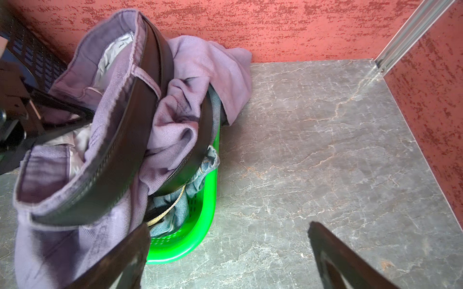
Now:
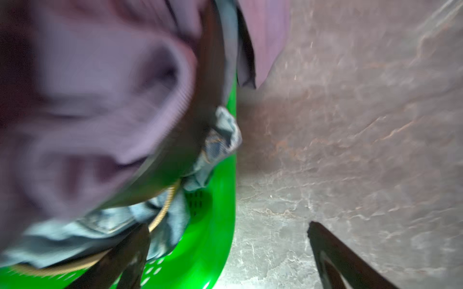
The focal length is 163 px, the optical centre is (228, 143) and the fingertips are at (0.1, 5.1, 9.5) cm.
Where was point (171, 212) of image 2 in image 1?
[177, 207]
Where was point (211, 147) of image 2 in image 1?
[203, 165]
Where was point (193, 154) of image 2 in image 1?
[196, 167]
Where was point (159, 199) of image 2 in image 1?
[171, 197]
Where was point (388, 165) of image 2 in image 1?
[317, 183]
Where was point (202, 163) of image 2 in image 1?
[199, 174]
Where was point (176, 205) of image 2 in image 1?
[181, 202]
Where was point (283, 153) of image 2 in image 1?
[251, 174]
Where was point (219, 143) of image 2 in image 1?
[207, 163]
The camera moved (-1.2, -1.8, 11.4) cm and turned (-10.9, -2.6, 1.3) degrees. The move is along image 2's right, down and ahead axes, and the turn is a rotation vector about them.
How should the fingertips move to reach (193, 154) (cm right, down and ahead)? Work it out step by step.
Match in image 1: (196, 167)
Lens distortion: small, but non-square pixels can throw off triangulation
Estimated depth ≈ 11.7 cm
Right of the camera = (x - centre x) · depth / focal length = (193 - 228) · 11.7 / 163 = -2.5 cm
Down from the camera = (y - centre y) · depth / focal length = (154 - 143) · 11.7 / 163 = 0.8 cm
From the fingertips = (right, down, depth) - fingertips = (-2.5, 0.8, 11.7) - (0.1, 5.1, 9.5) = (-2.6, -4.3, 2.2) cm
Between the fingers? no
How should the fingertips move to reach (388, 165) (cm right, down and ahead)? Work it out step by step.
Match in image 1: (317, 183)
Lens distortion: small
With the camera's turn undone = (317, 183) rotated by (10.9, 2.6, -1.3) degrees = (325, 150)
Parallax in x = 325 - 388 = -63 px
Pixels from centre = 325 - 228 = 97 px
Depth = (focal length · move right - pixels from centre · move ahead) / parallax = (163 · (-1.2) - 97 · 11.4) / (-63) = (-195.6 - 1105.8) / (-63) = -1301.4 / (-63) = 20.7 cm
Right of the camera = (x - centre x) · depth / focal length = (388 - 228) · 20.7 / 163 = 20.3 cm
Down from the camera = (y - centre y) · depth / focal length = (165 - 143) · 20.7 / 163 = 2.8 cm
From the fingertips = (right, down, depth) - fingertips = (20.3, 2.8, 20.7) - (0.1, 5.1, 9.5) = (20.2, -2.3, 11.2) cm
Between the fingers? no
